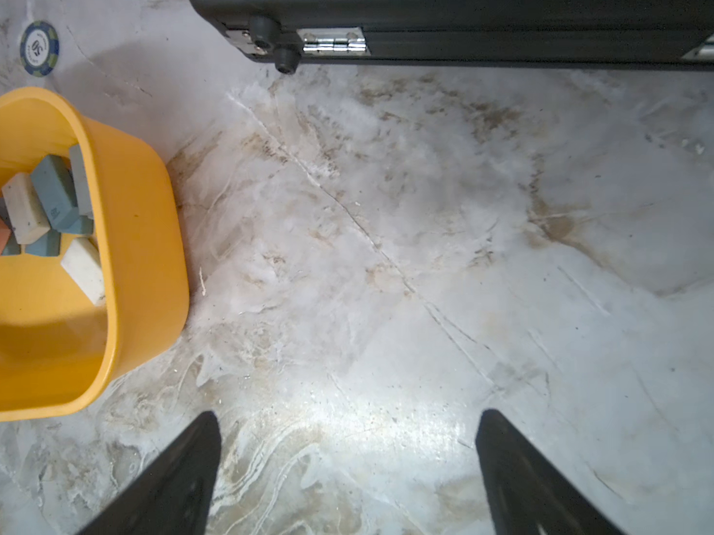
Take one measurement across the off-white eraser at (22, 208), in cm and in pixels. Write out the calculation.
Real size ≈ 4.7 cm
Opposite edges: (10, 179), (37, 240)
Size in pixels = sqrt((37 - 10)^2 + (240 - 179)^2) = 67 px
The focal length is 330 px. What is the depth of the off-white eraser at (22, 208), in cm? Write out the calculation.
Depth = focal length * real size / size in pixels = 330 * 4.7 / 67 = 23.1 cm
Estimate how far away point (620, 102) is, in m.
0.15
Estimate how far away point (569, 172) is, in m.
0.16
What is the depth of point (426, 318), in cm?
18.2
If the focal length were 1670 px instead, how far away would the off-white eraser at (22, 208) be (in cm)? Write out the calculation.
Depth = focal length * real size / size in pixels = 1670 * 4.7 / 67 = 117.1 cm
